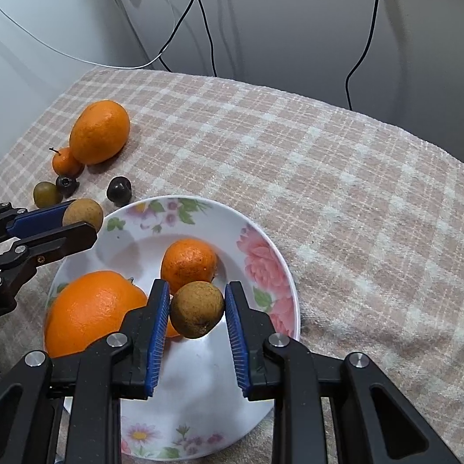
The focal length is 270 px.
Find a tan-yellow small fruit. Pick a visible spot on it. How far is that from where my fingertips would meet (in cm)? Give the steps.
Where the fingertips would meet: pixel (196, 294), depth ≈ 12.9 cm
Tan-yellow small fruit: pixel (198, 302), depth ≈ 11.2 cm
Forward = object depth − fingertip depth = 11.2 − 12.9 = -1.7 cm
Right of the fingertips ≈ 0.1 cm
Down from the fingertips ≈ -0.1 cm
Total distance = √(forward² + right² + down²) = √((-1.7)² + 0.1² + (-0.1)²) = 1.7 cm
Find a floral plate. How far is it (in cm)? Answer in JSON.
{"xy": [198, 411], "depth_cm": 13.2}
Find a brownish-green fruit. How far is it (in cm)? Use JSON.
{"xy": [47, 195], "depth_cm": 27.3}
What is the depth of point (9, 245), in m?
0.281
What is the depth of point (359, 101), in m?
0.339
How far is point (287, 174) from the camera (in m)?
0.214
